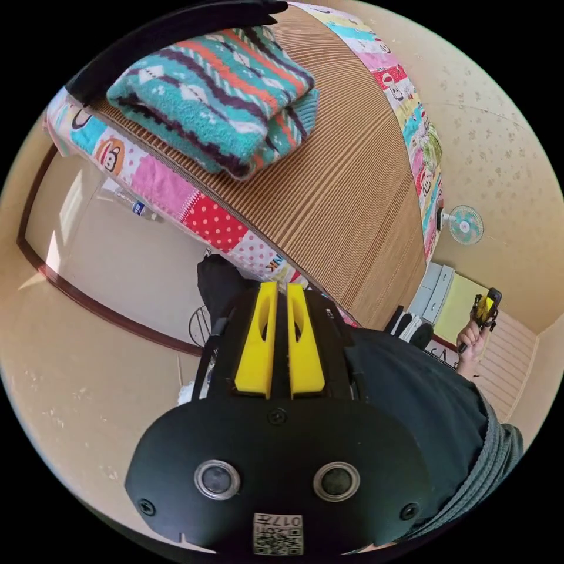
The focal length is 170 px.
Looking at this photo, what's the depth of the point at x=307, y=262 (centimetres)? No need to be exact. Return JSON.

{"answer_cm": 42}

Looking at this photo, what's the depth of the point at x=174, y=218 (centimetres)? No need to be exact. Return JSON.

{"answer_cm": 29}

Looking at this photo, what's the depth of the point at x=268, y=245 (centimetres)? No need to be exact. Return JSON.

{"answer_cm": 37}

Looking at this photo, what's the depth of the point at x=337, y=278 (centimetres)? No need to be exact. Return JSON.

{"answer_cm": 50}

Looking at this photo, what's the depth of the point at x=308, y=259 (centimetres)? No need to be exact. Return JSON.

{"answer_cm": 41}

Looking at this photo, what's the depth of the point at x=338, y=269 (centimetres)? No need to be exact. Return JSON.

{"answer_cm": 49}

